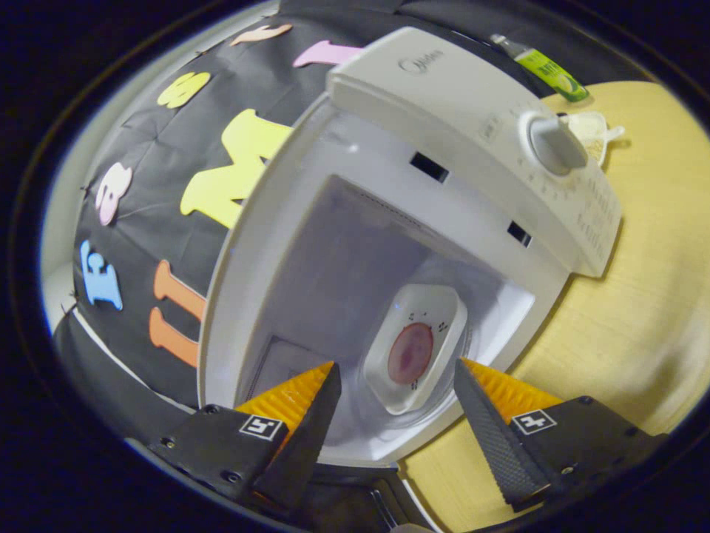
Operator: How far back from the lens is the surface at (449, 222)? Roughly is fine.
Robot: approx. 5 in
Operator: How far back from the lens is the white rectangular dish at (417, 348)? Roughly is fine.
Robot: approx. 9 in
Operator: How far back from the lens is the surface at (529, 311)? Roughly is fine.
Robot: approx. 6 in
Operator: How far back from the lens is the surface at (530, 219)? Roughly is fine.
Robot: approx. 5 in
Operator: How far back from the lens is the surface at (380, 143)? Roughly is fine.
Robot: approx. 4 in
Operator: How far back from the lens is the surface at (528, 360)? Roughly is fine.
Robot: approx. 6 in
